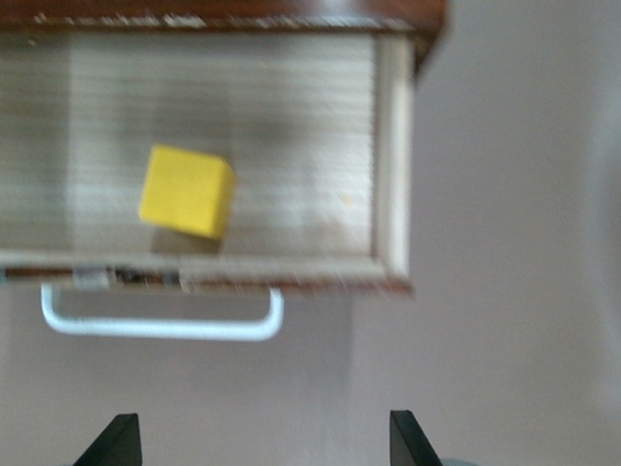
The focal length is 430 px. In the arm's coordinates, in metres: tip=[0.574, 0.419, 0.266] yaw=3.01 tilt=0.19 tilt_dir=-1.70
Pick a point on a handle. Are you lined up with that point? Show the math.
Handle: pixel (262, 329)
Where the gripper would land: (281, 343)
Gap right in the picture ≈ -0.008 m
Gap up in the picture ≈ 0.025 m
Picture right, in the arm's axes = (cos(yaw), sin(yaw)) = (cos(3.01), sin(3.01)) = (-0.991, 0.131)
Picture up, in the arm's axes = (-sin(yaw), cos(yaw)) = (-0.131, -0.991)
Move = gap right × picture right + gap up × picture up = -0.008 × (-0.991, 0.131) + 0.025 × (-0.131, -0.991) = (0.005, -0.026) m
Target = tip + move = (0.574, 0.419) + (0.005, -0.026) = (0.579, 0.393) m
Length of the move = √(0.005² + (-0.026)²) = 0.026 m
Lined up (within 0.02 m)? 0.026 ≥ 0.02, so no
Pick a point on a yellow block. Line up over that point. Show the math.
Yellow block: pixel (189, 185)
Where the gripper would land: (281, 343)
Gap right in the picture ≈ -0.052 m
Gap up in the picture ≈ 0.119 m
Picture right, in the arm's axes = (cos(yaw), sin(yaw)) = (cos(3.01), sin(3.01)) = (-0.991, 0.131)
Picture up, in the arm's axes = (-sin(yaw), cos(yaw)) = (-0.131, -0.991)
Move = gap right × picture right + gap up × picture up = -0.052 × (-0.991, 0.131) + 0.119 × (-0.131, -0.991) = (0.036, -0.125) m
Target = tip + move = (0.574, 0.419) + (0.036, -0.125) = (0.610, 0.294) m
Length of the move = √(0.036² + (-0.125)²) = 0.130 m
Lined up before moving (within 0.02 m)? 0.130 ≥ 0.02, so no
